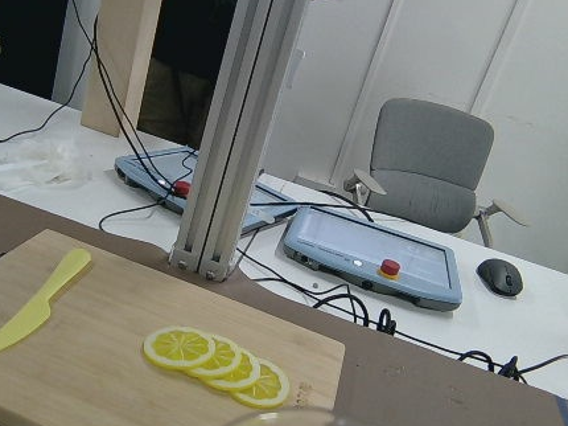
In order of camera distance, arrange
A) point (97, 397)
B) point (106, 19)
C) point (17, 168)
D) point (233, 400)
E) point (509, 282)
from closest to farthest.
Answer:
point (97, 397) < point (233, 400) < point (17, 168) < point (509, 282) < point (106, 19)

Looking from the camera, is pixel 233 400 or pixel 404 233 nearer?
pixel 233 400

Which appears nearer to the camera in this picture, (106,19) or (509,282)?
(509,282)

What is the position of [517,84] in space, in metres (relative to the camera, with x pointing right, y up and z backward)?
(0.876, 0.486, -2.370)

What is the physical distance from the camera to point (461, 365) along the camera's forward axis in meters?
0.657

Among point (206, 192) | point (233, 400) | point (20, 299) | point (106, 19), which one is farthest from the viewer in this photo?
point (106, 19)

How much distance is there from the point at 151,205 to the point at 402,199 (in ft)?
4.041

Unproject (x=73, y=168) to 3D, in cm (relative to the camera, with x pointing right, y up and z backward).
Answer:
(-36.2, 7.6, -102.8)

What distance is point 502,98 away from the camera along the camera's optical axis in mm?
2398

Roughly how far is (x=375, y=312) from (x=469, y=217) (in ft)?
4.377

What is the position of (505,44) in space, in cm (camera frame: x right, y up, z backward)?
(81.3, 62.2, -231.8)

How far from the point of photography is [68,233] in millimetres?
654

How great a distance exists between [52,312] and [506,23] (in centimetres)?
220.4

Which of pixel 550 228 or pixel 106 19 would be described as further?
pixel 550 228

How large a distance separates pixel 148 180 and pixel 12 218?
414mm

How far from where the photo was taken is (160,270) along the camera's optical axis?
0.631 metres

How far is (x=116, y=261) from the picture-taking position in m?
0.605

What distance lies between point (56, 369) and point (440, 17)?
86.49 inches

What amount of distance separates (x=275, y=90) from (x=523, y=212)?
219.7 centimetres

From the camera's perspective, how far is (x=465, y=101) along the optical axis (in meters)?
2.423

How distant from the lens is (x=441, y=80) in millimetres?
2409

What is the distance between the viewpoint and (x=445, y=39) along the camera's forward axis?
235.2 cm

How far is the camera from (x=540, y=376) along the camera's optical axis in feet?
2.946
